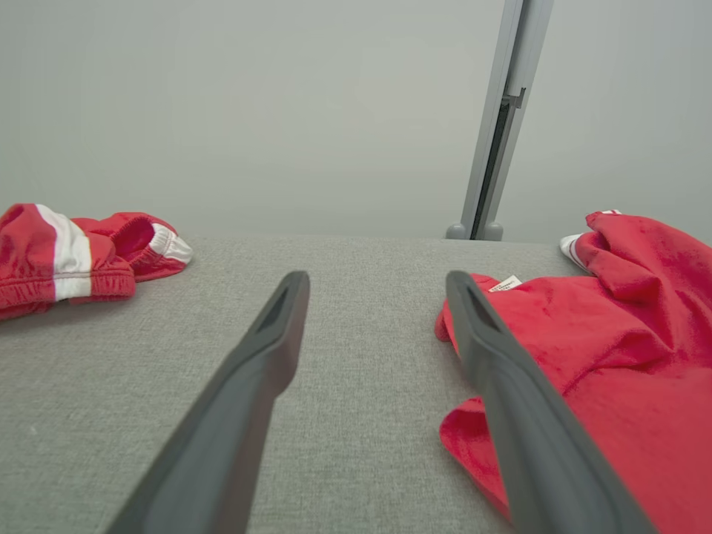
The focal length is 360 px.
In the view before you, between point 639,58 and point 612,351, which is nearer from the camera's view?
point 612,351

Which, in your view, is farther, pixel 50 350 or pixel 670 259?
pixel 670 259

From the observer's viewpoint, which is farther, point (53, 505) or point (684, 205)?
point (684, 205)

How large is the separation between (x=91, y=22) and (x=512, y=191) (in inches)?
29.38

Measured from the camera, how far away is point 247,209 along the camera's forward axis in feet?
2.282

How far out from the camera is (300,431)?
7.29 inches

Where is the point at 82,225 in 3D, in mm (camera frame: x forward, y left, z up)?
(341, 244, 37)

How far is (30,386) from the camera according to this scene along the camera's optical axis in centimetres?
21.3

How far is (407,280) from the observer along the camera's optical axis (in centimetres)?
31.6

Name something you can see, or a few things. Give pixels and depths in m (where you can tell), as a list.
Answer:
- small white label [506,284]
- grey upright post [500,126]: 0.661 m

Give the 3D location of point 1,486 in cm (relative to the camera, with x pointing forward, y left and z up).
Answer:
(16.2, 16.1, -9.9)

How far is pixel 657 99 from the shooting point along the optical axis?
607 millimetres

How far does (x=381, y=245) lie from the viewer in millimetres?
385

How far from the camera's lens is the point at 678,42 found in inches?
22.15

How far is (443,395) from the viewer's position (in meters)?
0.204

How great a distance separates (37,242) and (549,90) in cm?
72.4

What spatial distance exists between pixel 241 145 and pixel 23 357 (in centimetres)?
48.8

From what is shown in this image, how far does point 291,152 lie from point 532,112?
0.438m
